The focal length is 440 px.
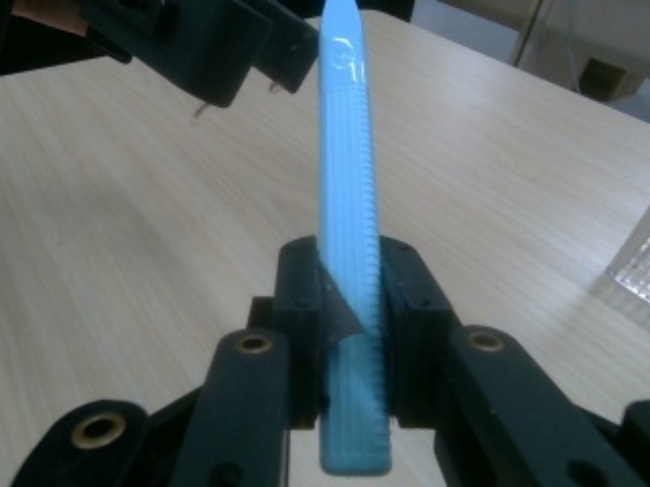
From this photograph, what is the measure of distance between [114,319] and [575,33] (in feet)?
5.184

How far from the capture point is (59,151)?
12.20 inches

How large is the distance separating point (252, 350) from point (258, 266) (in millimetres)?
181

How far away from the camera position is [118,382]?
0.190 metres

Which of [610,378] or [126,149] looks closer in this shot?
[610,378]

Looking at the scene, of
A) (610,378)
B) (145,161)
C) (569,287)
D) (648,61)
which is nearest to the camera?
(610,378)

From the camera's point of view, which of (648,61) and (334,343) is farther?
(648,61)

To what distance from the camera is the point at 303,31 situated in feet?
0.505

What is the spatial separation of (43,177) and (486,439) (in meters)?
0.319

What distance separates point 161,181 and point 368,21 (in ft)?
1.269

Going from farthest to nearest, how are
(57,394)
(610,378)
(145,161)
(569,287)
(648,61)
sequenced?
1. (648,61)
2. (145,161)
3. (569,287)
4. (610,378)
5. (57,394)

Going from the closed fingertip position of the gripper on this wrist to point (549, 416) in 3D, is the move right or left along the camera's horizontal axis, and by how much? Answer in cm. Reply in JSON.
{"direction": "right", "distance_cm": 2.3}

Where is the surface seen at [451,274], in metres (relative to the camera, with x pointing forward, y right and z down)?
(0.254, 0.072, 0.018)

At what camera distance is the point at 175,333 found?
0.691 feet

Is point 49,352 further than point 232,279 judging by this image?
No

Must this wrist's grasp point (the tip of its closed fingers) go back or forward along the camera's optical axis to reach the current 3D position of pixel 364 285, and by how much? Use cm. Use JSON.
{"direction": "back", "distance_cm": 2.9}

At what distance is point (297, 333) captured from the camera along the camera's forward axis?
7.2 cm

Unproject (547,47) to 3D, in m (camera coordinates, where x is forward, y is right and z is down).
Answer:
(1.447, 0.714, -0.632)

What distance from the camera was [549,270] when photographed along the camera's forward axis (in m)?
0.263

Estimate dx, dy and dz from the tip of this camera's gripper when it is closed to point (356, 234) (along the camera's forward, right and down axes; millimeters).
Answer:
(-31, 2, -8)

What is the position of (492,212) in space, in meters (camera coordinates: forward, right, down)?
(0.298, 0.111, -0.021)

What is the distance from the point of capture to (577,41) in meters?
1.363

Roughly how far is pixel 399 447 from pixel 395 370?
0.124 m

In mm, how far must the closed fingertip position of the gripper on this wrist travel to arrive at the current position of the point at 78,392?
144

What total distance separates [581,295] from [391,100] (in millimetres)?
234

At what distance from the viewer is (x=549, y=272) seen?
0.858 ft

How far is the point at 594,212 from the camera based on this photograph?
307mm
